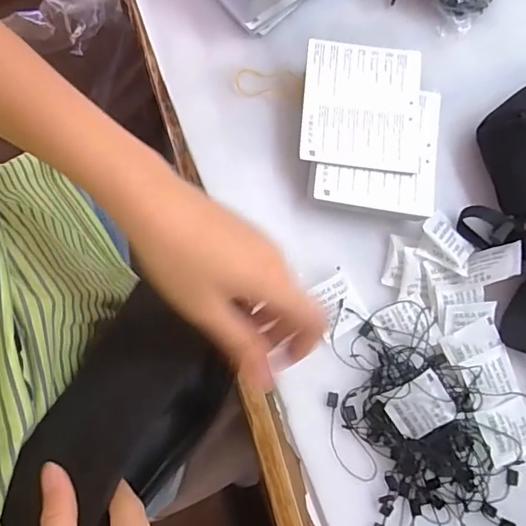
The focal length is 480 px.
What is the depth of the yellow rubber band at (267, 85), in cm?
39.4
